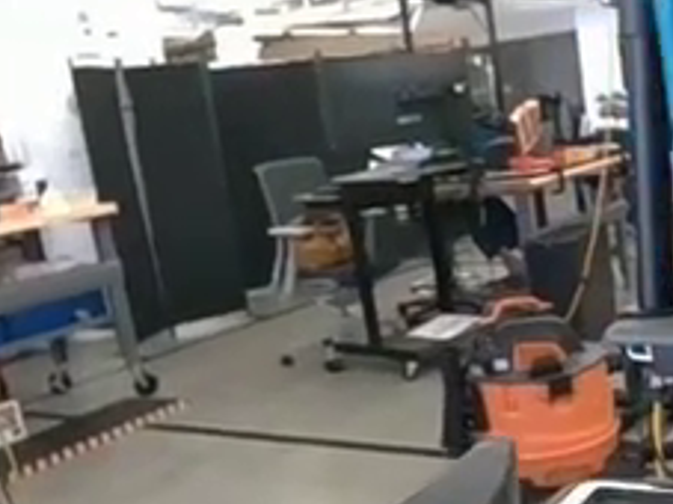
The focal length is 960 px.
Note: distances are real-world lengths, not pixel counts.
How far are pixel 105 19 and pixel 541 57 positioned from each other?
7.538ft

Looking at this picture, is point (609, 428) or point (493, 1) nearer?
point (609, 428)

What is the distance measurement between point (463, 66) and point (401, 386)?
154.3 centimetres

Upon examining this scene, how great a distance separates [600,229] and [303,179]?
5.241ft

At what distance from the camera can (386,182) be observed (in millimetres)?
4492

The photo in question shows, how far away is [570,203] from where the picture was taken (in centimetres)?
492.0

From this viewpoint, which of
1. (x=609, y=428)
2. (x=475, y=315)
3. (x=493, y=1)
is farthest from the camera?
(x=493, y=1)

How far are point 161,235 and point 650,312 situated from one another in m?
4.363

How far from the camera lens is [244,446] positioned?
395.1 cm

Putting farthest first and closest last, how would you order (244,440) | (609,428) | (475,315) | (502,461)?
(475,315) → (244,440) → (609,428) → (502,461)

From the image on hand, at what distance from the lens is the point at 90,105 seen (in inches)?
201.57

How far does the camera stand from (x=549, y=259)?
4066 millimetres

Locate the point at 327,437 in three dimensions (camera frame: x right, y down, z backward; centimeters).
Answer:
(-2.4, 73.0, -385.9)

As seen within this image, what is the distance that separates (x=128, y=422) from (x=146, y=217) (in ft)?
3.809

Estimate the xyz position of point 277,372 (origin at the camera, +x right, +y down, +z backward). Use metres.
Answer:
(-0.269, 0.598, -4.936)

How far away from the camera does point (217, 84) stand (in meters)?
5.415

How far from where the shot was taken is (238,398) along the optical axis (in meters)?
4.599

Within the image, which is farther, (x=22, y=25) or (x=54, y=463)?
(x=22, y=25)

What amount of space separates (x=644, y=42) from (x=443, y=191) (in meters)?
3.589

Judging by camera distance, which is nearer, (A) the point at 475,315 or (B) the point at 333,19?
(A) the point at 475,315

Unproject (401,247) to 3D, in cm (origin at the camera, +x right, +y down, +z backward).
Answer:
(34.6, -2.1, -499.0)

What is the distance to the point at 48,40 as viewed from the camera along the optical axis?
17.943 ft

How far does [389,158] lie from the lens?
4601mm
